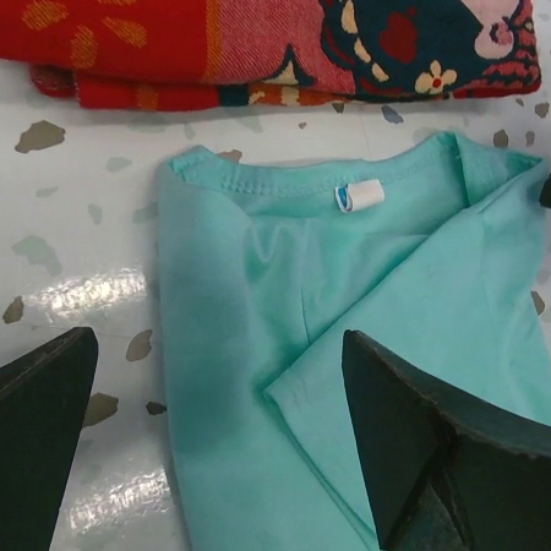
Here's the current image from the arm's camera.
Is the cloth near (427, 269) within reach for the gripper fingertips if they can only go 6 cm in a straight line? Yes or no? No.
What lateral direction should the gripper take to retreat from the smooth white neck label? Left.
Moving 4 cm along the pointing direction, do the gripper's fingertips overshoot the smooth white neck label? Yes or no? No.
